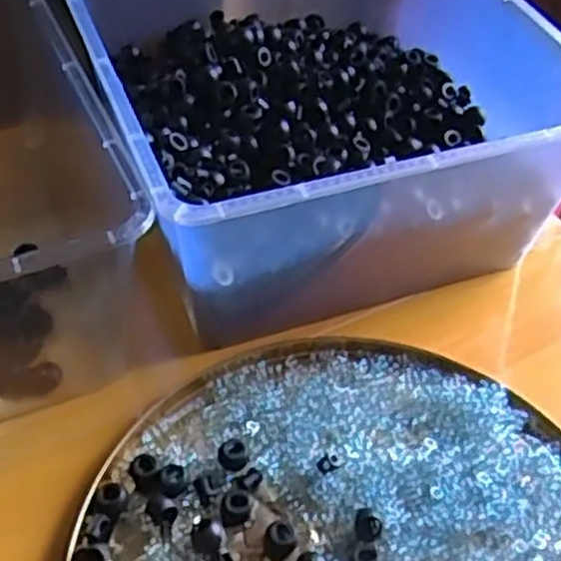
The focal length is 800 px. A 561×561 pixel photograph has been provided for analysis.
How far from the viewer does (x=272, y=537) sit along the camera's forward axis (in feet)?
1.378

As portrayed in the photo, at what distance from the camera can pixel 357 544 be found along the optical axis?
0.419 meters

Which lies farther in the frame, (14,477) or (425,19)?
(425,19)

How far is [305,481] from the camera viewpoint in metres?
0.442

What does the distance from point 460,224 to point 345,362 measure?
0.114 meters

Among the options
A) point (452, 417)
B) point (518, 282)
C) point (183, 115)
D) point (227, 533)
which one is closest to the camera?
point (227, 533)

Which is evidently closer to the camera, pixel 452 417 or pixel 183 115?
pixel 452 417

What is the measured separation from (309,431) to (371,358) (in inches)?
2.78

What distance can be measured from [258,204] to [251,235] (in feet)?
0.191

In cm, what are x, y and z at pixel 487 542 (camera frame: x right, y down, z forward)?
(11.1, 14.0, 42.5)

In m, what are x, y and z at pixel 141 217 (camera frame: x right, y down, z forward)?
(-0.067, -0.030, 0.385)

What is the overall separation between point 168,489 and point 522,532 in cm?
19.2

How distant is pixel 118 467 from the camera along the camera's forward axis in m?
0.443

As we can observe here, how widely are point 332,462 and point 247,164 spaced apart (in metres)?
0.213

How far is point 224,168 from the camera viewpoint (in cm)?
53.5

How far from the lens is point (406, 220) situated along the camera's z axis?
1.574 ft

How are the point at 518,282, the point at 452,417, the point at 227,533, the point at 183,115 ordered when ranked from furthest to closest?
the point at 518,282 > the point at 183,115 > the point at 452,417 > the point at 227,533

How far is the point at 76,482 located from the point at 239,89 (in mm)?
276

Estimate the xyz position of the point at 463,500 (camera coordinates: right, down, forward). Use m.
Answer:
(0.100, 0.120, 0.435)

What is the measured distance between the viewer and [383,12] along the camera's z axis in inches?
27.35

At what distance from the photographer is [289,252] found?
1.542ft

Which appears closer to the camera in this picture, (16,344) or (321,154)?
(16,344)

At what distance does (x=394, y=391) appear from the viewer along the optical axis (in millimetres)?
486
